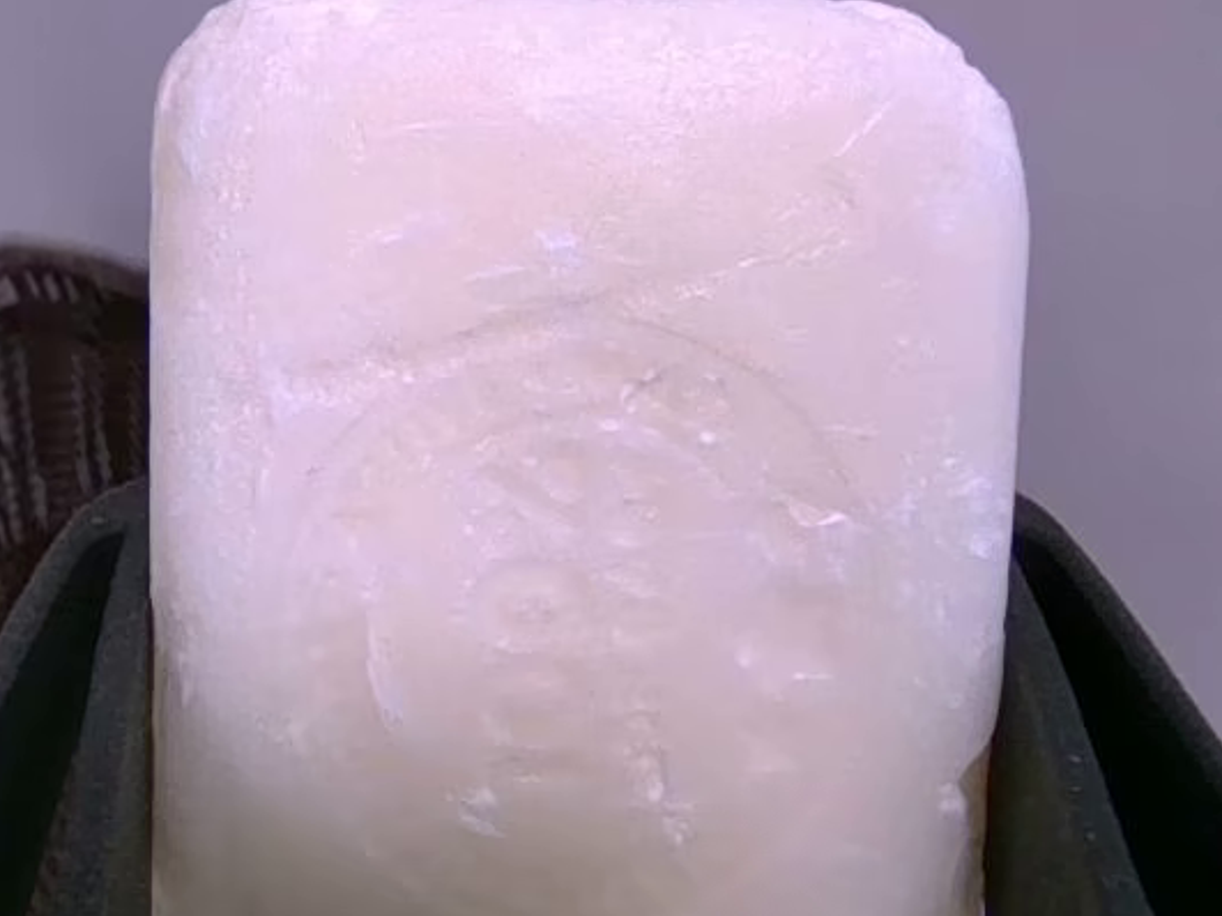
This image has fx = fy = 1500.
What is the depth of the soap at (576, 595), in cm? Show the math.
True size ≈ 6.2 cm
Edge pixels: (153, 592), (1004, 600)
Size in pixels = √((1004 - 153)² + (600 - 592)²) = 851 px
Distance from the camera = focal length × true size / size in pixels = 1500 × 6.2 / 851 = 10.9 cm
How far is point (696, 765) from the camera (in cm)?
10.7
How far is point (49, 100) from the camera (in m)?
0.44
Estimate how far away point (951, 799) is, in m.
0.11
